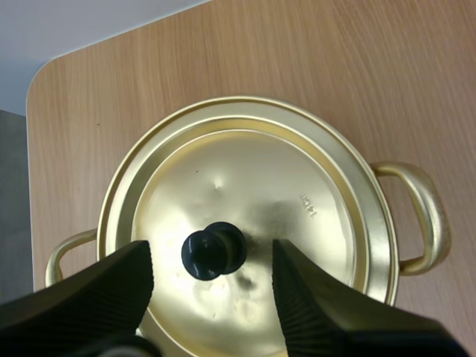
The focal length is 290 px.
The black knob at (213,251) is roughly 22 mm across.
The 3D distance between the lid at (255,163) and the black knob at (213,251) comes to 56 mm.
